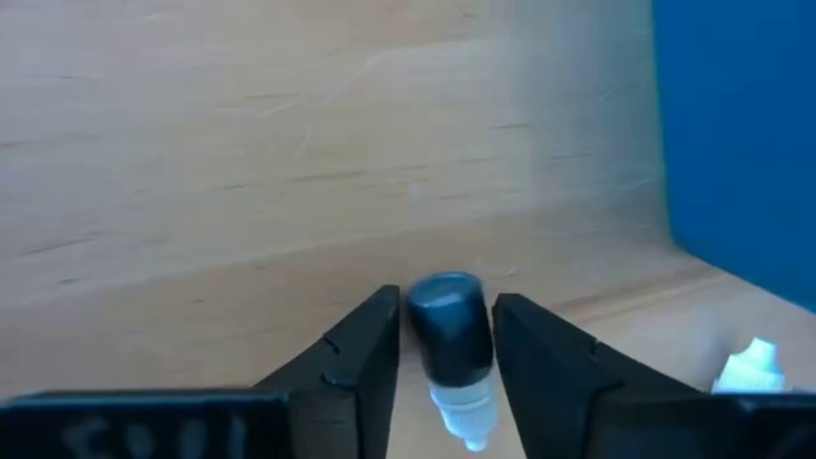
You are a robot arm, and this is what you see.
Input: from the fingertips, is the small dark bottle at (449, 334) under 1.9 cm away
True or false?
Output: true
